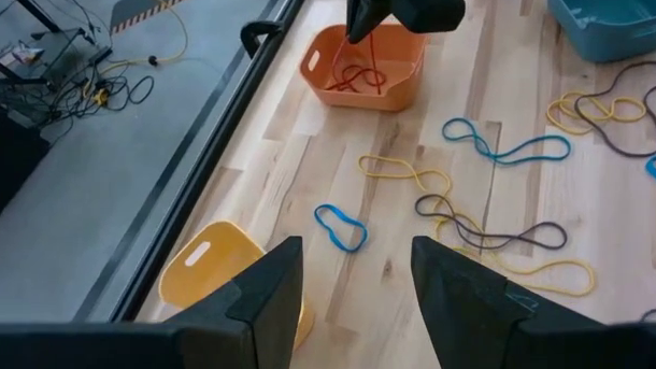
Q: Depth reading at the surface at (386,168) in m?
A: 0.415 m.
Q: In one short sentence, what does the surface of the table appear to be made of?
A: The table's surface appears to be made of wood.
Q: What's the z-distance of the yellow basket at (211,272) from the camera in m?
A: 0.400 m.
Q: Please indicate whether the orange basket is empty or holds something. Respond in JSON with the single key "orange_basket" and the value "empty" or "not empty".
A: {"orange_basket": "not empty"}
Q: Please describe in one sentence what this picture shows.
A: The picture shows a robot gripper's view of a work table on which loose, colourful bands lie among several small baskets, with cables visible on the grey floor beyond the table's edge.
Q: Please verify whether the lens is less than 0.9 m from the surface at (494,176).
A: Yes.
